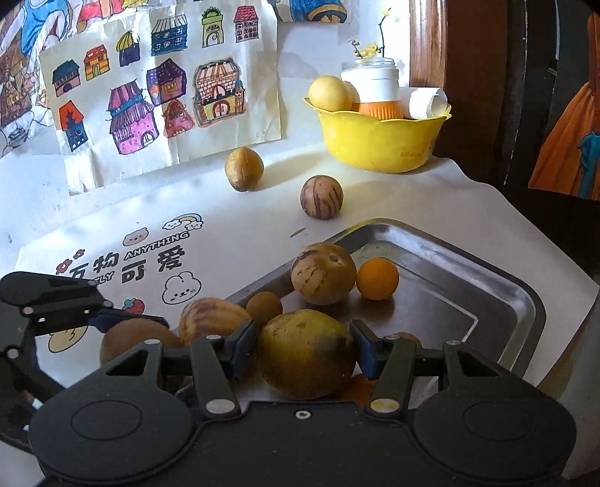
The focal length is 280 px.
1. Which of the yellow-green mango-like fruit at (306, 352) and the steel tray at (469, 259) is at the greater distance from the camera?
the steel tray
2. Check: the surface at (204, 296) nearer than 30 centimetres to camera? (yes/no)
yes
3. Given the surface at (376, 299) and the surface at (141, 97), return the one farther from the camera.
the surface at (141, 97)
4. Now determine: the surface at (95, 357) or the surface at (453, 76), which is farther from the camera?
the surface at (453, 76)
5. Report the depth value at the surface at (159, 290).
24 centimetres
